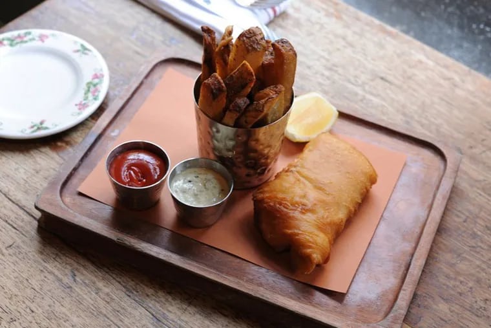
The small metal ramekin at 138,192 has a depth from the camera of 73.9 cm.
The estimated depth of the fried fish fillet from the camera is 74.1 cm.
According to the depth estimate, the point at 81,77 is 88.9 cm from the camera.
